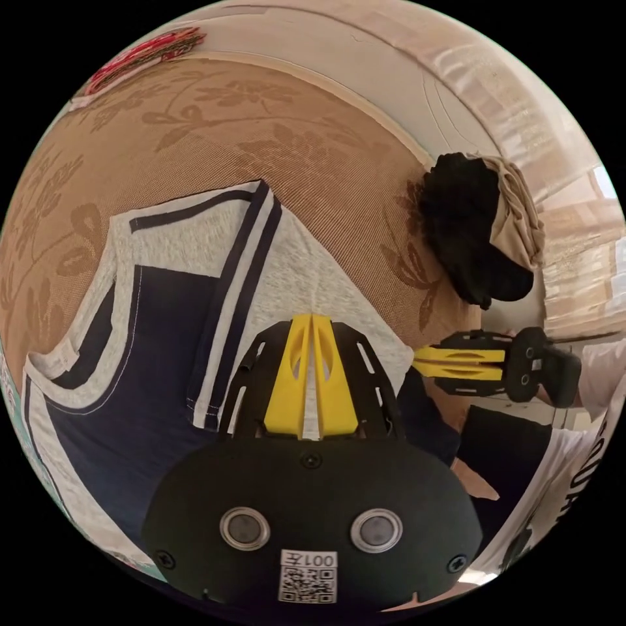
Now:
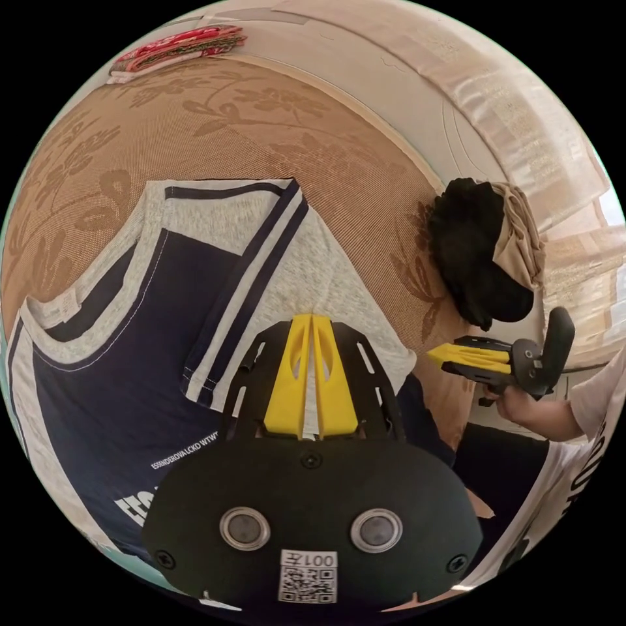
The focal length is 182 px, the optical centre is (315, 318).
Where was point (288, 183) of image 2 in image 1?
[257, 186]
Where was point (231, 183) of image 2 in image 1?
[196, 198]
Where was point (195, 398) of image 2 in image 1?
[202, 425]
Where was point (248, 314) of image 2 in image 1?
[237, 340]
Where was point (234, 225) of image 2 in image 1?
[206, 246]
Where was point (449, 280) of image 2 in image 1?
[445, 262]
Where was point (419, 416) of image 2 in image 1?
[421, 406]
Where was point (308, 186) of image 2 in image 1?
[284, 185]
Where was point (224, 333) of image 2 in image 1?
[216, 361]
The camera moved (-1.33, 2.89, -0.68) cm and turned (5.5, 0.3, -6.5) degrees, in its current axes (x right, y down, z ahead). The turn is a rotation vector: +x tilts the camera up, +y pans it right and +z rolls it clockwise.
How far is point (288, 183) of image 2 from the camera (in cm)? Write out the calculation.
In image 1: (257, 186)
Lens distortion: too large to triangulate
Depth ≈ 18.8 cm
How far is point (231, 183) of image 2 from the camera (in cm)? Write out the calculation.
In image 1: (196, 198)
Lens distortion: too large to triangulate
Depth ≈ 15.8 cm
